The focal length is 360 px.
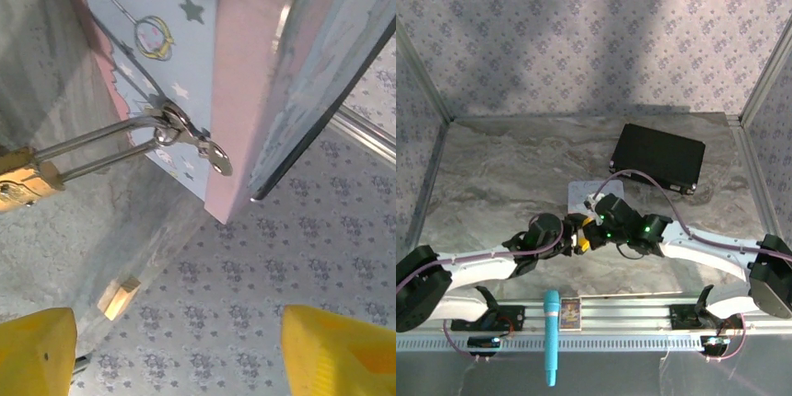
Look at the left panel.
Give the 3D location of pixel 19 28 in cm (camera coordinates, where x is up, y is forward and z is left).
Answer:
(5.1, 10.3, 5.3)

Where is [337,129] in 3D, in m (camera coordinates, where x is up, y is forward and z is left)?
(0.155, 0.833, -0.313)

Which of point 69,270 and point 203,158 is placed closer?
point 203,158

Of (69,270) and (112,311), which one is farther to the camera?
(112,311)

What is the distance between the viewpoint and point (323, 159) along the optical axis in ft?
2.664

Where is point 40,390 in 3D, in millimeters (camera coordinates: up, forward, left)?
(-39, 70, 31)

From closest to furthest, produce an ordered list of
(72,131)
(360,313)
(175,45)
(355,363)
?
(355,363) → (175,45) → (72,131) → (360,313)

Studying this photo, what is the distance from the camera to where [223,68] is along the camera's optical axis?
8.0 cm

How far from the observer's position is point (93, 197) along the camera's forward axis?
0.221 metres

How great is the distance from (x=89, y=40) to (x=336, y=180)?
0.748 meters

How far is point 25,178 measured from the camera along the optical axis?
0.120 meters

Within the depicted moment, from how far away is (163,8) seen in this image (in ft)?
0.259

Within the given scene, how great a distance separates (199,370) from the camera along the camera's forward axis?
2.222 ft

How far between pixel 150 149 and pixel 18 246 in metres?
0.099

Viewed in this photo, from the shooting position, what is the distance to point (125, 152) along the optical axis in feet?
0.460

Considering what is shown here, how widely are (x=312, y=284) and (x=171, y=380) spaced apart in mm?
327

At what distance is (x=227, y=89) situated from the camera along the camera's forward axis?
0.281 ft

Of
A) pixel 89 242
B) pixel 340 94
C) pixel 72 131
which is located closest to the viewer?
pixel 72 131

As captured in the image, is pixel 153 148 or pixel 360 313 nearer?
pixel 153 148

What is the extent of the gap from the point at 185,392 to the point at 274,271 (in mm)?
281

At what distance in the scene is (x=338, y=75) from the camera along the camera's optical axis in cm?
15.9

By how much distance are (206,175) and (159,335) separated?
0.609 meters

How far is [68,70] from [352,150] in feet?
2.596
